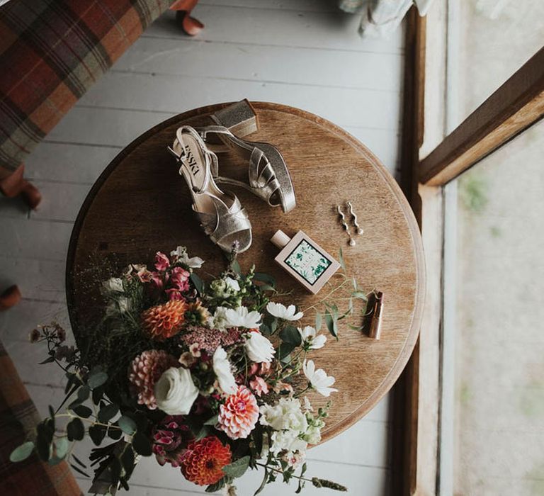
What depth would a depth sensor at the camera report for the round wooden table? Tell me briefly. Answer: 119.7 cm or so.
Does the bridal bouquet lie farther from the camera than the gold metallic heeled sandal at <209, 195>? Yes or no? Answer: no
What's the z-distance of the pink astilbe flower at <210, 338> from the camera? Tell me briefly. Answer: 93.3 cm, roughly.
Can you tell how far the perfume bottle is from the camera? Tell me briefly. Answer: It's 115.5 cm away.
please estimate depth for the spot at <338, 84>
Tell me briefly. Answer: 163.9 cm.
Estimate depth: the spot at <84, 69>. Tell me briefly. Answer: Somewhere near 130.8 cm.
Depth reading at the spot at <379, 204>? Tell me briefly. Answer: The depth is 119.2 cm.
